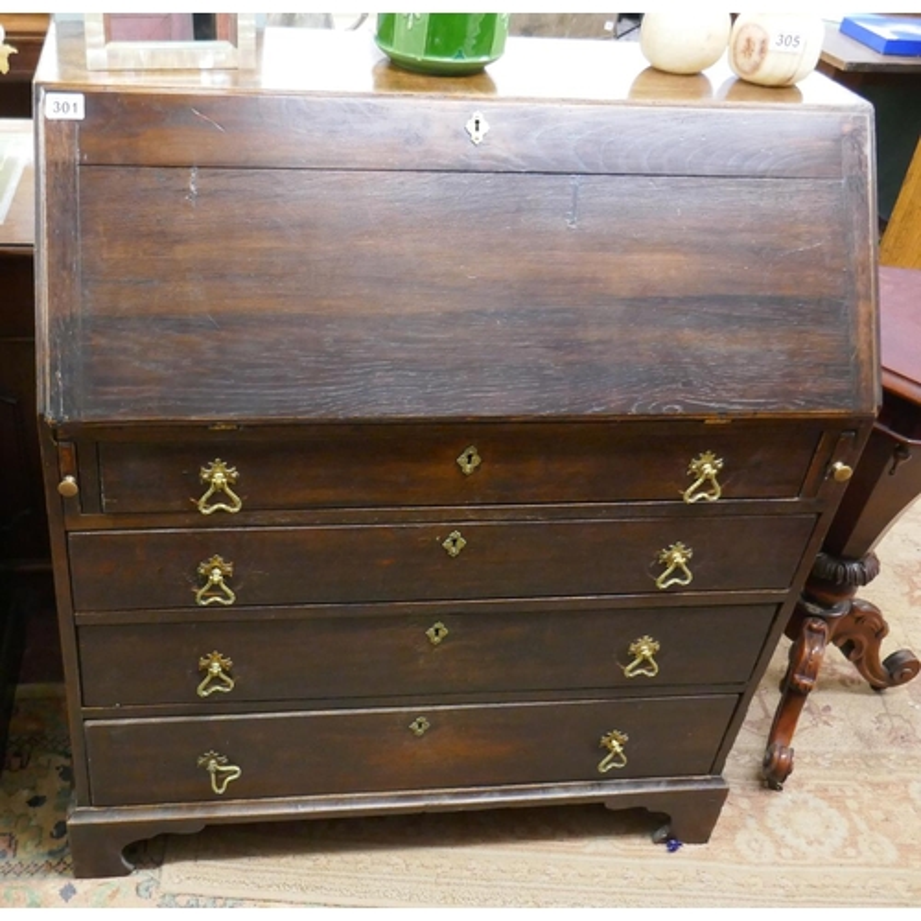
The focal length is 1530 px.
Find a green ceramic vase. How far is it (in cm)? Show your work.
Pixel: (443, 41)
Edge pixels: (376, 39), (503, 41)
Span in pixels = sqrt((503 - 376)**2 + (41 - 39)**2) = 127 px
True span ~ 14.2 cm
Depth = focal length * true span / span in pixels = 1530 * 14.2 / 127 = 171.1 cm
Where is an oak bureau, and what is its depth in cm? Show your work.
Pixel: (435, 422)
Edge pixels: (59, 614), (870, 194)
Span in pixels = sqrt((870 - 59)**2 + (614 - 194)**2) = 913 px
True span ~ 103.3 cm
Depth = focal length * true span / span in pixels = 1530 * 103.3 / 913 = 173.1 cm
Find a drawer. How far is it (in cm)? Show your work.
Pixel: (433, 560)
Edge pixels: (74, 571), (804, 544)
Span in pixels = sqrt((804 - 74)**2 + (571 - 544)**2) = 730 px
True span ~ 86.7 cm
Depth = focal length * true span / span in pixels = 1530 * 86.7 / 730 = 181.7 cm
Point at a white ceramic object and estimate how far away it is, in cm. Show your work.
Pixel: (776, 46)
Edge pixels: (730, 54), (824, 39)
Span in pixels = sqrt((824 - 730)**2 + (54 - 39)**2) = 95 px
True span ~ 10.9 cm
Depth = focal length * true span / span in pixels = 1530 * 10.9 / 95 = 175.5 cm
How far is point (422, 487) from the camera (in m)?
1.754
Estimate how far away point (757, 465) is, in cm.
179.9
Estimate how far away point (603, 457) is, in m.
1.764
